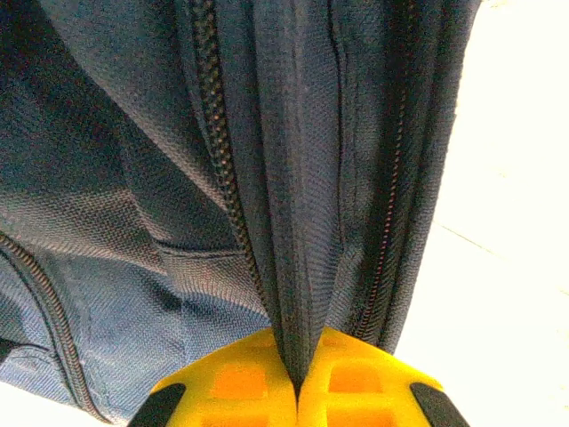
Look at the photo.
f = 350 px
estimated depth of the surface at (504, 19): 39.6 cm.
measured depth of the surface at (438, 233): 84.0 cm.
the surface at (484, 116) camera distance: 51.6 cm.
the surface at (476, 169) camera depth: 61.1 cm.
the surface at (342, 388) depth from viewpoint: 6.9 cm.
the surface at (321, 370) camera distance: 6.8 cm.
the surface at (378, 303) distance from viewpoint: 10.3 cm.
